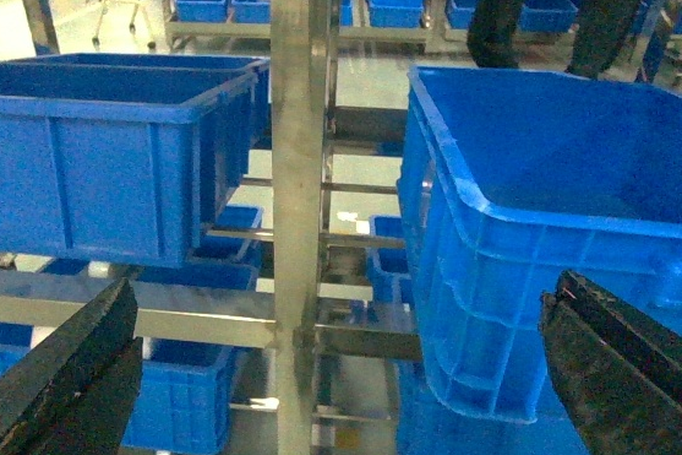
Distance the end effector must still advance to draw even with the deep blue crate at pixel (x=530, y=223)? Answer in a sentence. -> The approach-axis offset between the TCP and the deep blue crate at pixel (x=530, y=223) is 15.5 cm.
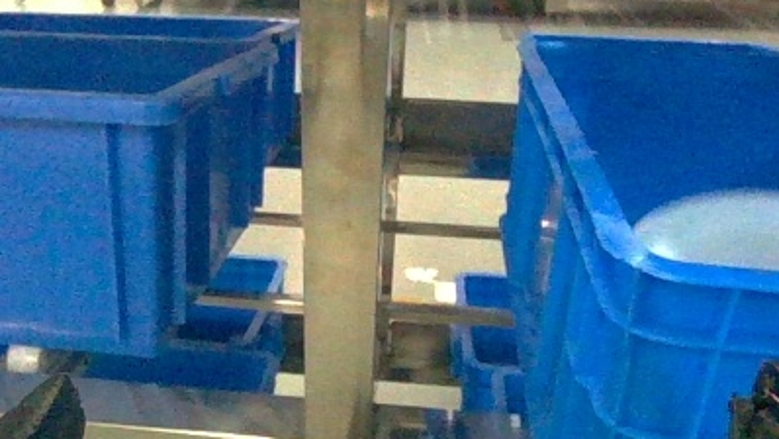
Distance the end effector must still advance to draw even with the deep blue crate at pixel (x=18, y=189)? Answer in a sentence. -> The approach-axis offset between the TCP and the deep blue crate at pixel (x=18, y=189) is 35.7 cm.
